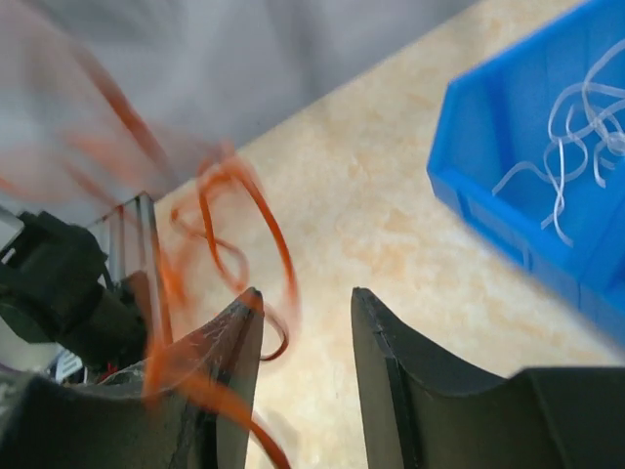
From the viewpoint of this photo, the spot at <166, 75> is 60 cm away.
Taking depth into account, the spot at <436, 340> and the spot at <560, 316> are 8 cm apart.
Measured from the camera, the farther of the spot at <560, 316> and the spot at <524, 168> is the spot at <524, 168>.
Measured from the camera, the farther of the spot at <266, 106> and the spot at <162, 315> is the spot at <266, 106>.
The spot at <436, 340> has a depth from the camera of 30 cm.
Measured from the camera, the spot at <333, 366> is 32 cm away.
